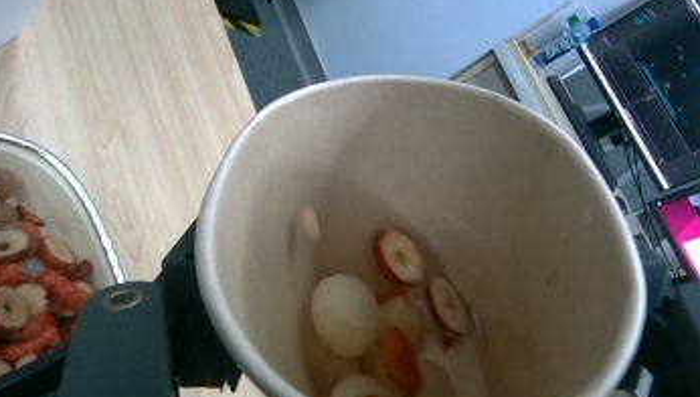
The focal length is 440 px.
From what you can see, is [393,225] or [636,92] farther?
[636,92]

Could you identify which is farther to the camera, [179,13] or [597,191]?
[179,13]

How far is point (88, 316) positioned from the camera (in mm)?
63

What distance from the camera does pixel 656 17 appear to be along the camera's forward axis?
1417mm

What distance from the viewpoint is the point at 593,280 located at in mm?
79

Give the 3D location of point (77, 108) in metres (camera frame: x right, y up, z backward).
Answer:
(-0.223, 0.074, -0.358)

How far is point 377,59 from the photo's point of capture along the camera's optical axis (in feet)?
5.152

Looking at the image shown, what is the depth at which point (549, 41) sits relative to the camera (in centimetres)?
135.2

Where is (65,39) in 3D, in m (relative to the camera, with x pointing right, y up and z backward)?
(-0.246, 0.138, -0.374)

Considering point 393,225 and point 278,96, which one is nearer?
point 393,225

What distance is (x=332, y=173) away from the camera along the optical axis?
111mm

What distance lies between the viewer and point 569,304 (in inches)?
3.30

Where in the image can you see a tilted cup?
[421, 254]

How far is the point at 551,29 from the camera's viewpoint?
129.9 centimetres

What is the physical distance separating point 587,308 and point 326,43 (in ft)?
5.701

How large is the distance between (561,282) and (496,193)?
0.084 ft

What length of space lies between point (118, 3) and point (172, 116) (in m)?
0.132

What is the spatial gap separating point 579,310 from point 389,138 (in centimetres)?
5.6
